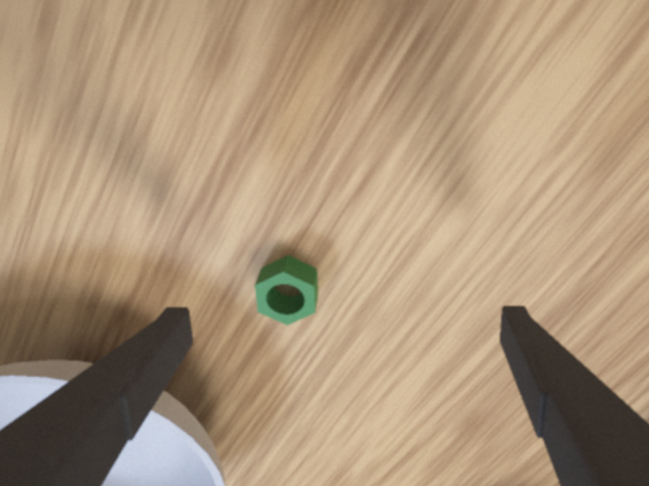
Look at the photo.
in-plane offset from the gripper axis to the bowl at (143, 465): Left by 9 cm / down by 10 cm.
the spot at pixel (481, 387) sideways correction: Right by 5 cm.
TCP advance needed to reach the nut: 3 cm.
